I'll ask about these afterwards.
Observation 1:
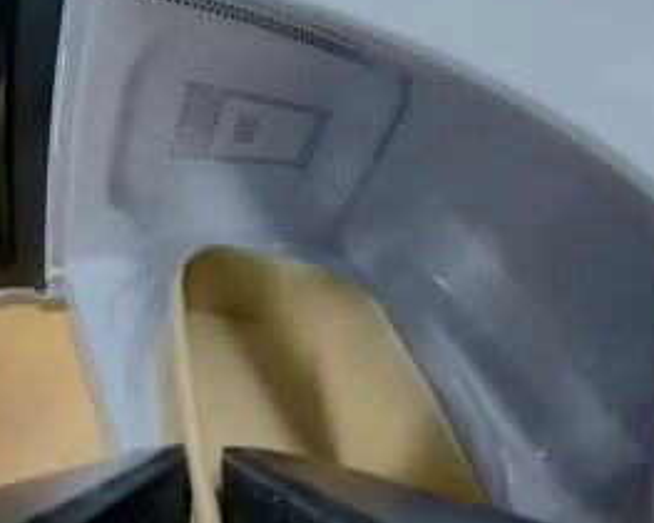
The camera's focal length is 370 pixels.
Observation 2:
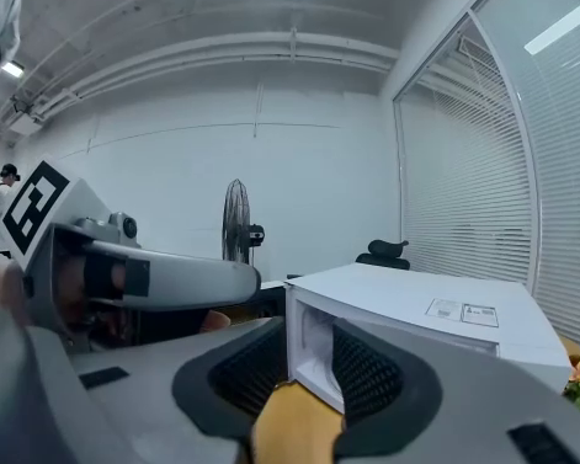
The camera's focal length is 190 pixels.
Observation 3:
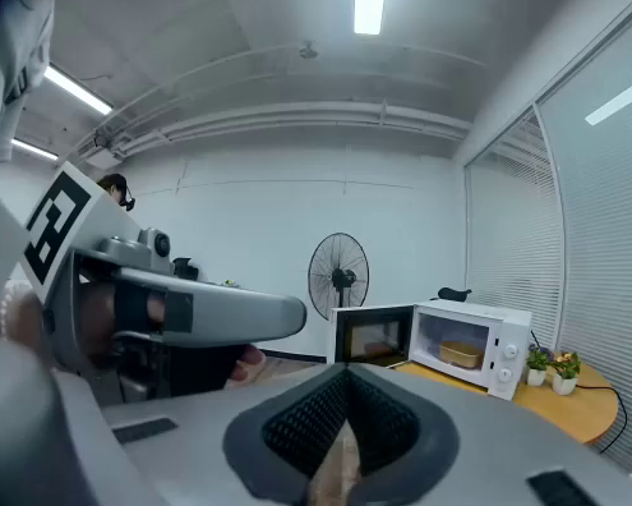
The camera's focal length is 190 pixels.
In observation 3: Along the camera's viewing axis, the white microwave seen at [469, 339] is 25 inches out.
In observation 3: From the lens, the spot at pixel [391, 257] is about 78 inches away.
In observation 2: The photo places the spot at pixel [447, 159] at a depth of 34 inches.
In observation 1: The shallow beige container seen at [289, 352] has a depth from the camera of 7 inches.
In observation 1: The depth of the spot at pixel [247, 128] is 10 inches.
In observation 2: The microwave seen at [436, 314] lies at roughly 7 inches from the camera.
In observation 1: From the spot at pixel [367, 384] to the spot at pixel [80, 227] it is 7 inches.
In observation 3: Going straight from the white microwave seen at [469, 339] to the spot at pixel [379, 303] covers 52 inches.
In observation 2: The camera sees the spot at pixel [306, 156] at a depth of 66 inches.
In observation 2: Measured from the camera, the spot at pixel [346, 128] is 66 inches away.
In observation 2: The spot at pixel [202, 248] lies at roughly 67 inches from the camera.
